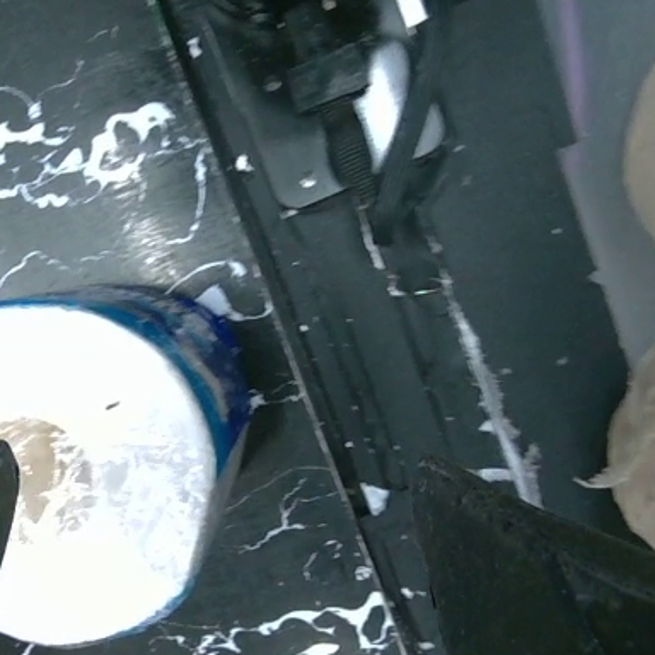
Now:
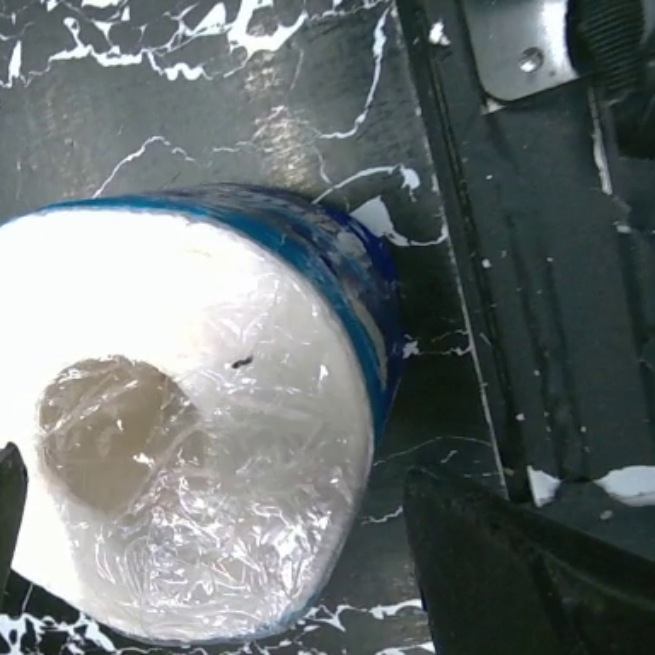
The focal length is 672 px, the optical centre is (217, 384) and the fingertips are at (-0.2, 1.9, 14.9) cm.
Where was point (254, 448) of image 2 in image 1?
[128, 469]
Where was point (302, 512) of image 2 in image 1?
[170, 513]
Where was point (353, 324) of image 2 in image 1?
[191, 373]
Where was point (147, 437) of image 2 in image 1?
[47, 474]
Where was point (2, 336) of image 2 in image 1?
out of view
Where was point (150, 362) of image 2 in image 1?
[42, 418]
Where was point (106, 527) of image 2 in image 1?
[24, 548]
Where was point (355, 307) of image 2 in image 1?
[193, 362]
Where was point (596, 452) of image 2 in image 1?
[409, 465]
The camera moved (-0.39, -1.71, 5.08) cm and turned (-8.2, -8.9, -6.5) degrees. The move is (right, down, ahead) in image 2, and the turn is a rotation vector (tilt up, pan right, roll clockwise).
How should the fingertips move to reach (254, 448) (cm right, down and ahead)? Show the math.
Same point in image 1: (128, 469)
Lens distortion: small
With the camera's turn undone = (128, 469) rotated by (8.2, 8.9, 6.5) degrees = (230, 368)
Parallax in y = 368 − 448 = -80 px
Pixels from centre = 368 − 384 = -16 px
Depth = (focal length × move down − pixels from centre × move ahead) ÷ parallax = (672 × (-1.71) − (-16) × 5.08) ÷ (-80) = (-1149.12 − (-81.28)) ÷ (-80) = -1067.84 ÷ (-80) = 13.3 cm
Right of the camera = (x − centre x) × depth ÷ focal length = (254 − 217) × 13.3 ÷ 672 = 0.7 cm
Down from the camera = (y − centre y) × depth ÷ focal length = (448 − 384) × 13.3 ÷ 672 = 1.3 cm
From the fingertips = (right, down, depth) − fingertips = (0.7, 1.3, 13.3) − (-0.2, 1.9, 14.9) = (0.9, -0.6, -1.6) cm
Between the fingers? maybe
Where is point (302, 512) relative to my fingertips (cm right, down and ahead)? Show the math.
Same point in image 1: (170, 513)
Lens distortion: small
With the camera's turn undone = (170, 513) rotated by (8.2, 8.9, 6.5) degrees = (266, 415)
Parallax in y = 415 − 512 = -97 px
Pixels from centre = 415 − 384 = 31 px
Depth = (focal length × move down − pixels from centre × move ahead) ÷ parallax = (672 × (-1.71) − 31 × 5.08) ÷ (-97) = (-1149.12 − 157.48) ÷ (-97) = -1306.6 ÷ (-97) = 13.5 cm
Right of the camera = (x − centre x) × depth ÷ focal length = (302 − 217) × 13.5 ÷ 672 = 1.7 cm
Down from the camera = (y − centre y) × depth ÷ focal length = (512 − 384) × 13.5 ÷ 672 = 2.6 cm
From the fingertips = (right, down, depth) − fingertips = (1.7, 2.6, 13.5) − (-0.2, 1.9, 14.9) = (1.9, 0.7, -1.4) cm
Between the fingers? yes
